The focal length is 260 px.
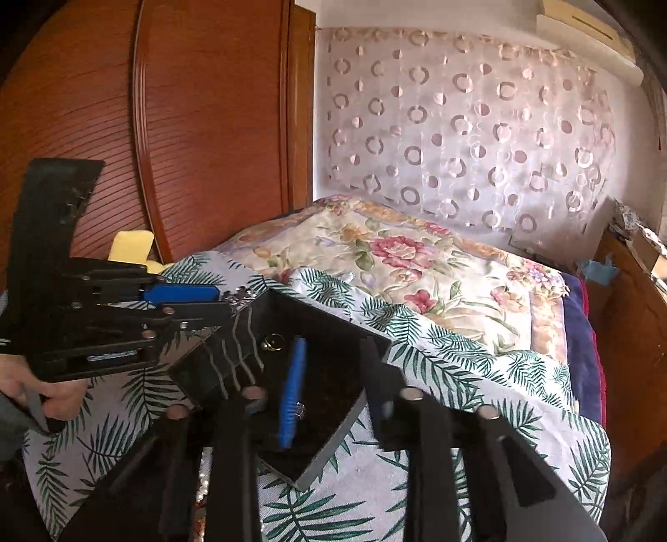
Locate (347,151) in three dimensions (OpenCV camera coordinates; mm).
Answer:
(129, -1069, 1926)

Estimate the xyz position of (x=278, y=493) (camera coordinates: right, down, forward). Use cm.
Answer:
(-3.9, 15.6, 13.7)

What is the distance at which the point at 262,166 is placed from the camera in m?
1.08

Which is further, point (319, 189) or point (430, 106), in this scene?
point (319, 189)

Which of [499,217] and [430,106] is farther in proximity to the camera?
[499,217]

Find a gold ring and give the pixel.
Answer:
(272, 343)

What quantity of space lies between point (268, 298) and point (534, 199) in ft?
6.20

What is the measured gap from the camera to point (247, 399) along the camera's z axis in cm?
7.2

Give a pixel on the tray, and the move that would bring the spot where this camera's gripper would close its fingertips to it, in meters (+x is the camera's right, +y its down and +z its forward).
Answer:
(333, 333), offset (0.000, 0.008, 0.085)

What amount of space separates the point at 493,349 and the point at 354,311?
0.40m

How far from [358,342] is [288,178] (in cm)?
122.3

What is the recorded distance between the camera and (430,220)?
72.96 inches

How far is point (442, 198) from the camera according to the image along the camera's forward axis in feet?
5.64

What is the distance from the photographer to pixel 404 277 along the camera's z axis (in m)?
0.84

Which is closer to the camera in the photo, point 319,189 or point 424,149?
point 424,149

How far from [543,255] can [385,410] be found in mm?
2068

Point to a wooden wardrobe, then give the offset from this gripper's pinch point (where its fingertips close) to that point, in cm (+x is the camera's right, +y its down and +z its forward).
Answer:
(188,125), offset (-51.9, -59.6, 56.1)

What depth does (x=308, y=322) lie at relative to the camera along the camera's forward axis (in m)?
0.23

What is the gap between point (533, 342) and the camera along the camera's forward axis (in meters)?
0.58

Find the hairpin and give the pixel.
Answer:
(239, 297)

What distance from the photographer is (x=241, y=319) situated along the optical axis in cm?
22.1
